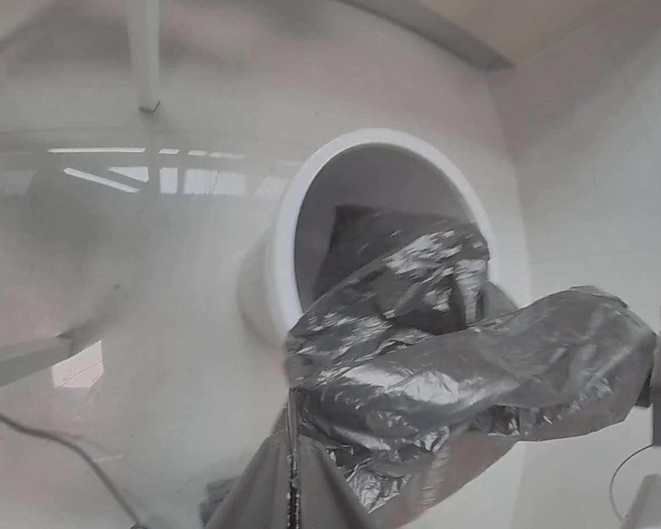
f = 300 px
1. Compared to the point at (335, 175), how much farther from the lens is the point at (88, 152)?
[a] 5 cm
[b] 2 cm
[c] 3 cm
a
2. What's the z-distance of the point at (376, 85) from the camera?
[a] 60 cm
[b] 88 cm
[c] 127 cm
a
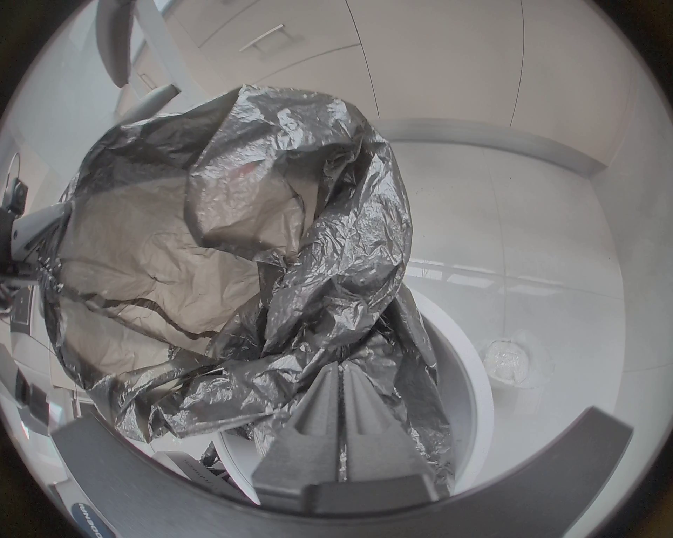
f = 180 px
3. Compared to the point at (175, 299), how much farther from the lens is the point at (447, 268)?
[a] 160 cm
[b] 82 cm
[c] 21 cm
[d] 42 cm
c
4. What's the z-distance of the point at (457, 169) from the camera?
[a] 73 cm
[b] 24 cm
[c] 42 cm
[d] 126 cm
c
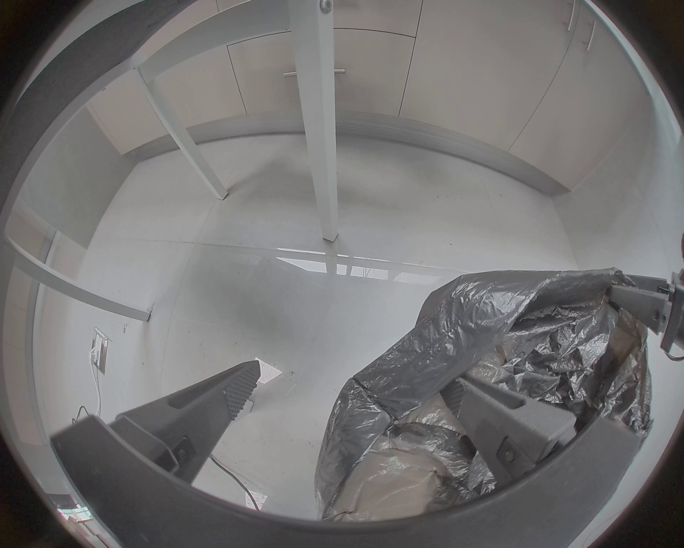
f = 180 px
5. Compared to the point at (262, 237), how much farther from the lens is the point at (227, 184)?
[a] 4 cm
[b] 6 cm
b
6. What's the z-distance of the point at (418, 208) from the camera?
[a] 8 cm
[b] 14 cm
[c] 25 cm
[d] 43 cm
d
